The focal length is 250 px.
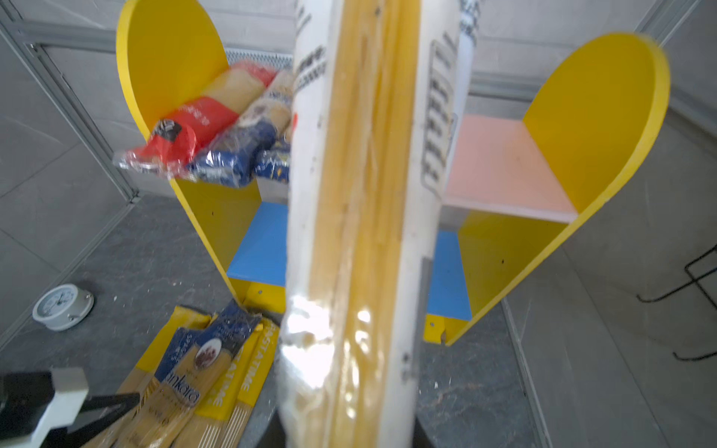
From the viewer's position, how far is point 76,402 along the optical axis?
7.75 inches

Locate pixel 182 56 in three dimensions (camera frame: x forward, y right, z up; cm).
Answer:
(31.8, -20.3, 19.9)

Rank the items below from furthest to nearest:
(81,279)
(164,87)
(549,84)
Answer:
(81,279) > (549,84) > (164,87)

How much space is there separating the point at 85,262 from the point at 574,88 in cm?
106.0

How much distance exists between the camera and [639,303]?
1.302ft

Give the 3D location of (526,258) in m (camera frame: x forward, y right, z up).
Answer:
(0.345, 0.252, -0.045)

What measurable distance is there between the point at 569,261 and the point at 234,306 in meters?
0.714

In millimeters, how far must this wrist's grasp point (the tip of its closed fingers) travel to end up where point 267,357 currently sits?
506

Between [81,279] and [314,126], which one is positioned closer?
[314,126]

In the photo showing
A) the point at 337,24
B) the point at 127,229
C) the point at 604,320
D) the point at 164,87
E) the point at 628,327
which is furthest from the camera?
the point at 127,229

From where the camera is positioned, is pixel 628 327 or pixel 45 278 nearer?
pixel 628 327

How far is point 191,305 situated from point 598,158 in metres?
0.763

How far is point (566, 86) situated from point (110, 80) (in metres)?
0.905

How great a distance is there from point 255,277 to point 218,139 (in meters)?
0.297

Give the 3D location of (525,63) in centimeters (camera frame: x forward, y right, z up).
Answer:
(46.5, 33.9, 27.9)

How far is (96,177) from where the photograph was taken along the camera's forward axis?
750mm

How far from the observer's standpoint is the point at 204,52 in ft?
1.169

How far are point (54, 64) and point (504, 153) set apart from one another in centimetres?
97.2

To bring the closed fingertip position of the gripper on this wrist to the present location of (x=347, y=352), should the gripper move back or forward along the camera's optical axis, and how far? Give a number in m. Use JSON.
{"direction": "back", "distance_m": 0.043}

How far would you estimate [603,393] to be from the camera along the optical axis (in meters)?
0.432

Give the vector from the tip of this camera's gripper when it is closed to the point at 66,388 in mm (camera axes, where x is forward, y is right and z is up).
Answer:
(98, -212, -68)

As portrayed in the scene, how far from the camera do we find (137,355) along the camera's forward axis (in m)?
0.533

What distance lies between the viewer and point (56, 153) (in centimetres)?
64.5

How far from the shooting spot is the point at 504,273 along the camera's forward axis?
390 mm

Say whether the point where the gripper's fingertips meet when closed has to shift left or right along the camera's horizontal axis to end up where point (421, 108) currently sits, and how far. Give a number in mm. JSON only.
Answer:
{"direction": "right", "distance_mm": 19}

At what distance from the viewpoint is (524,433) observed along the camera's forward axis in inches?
19.22
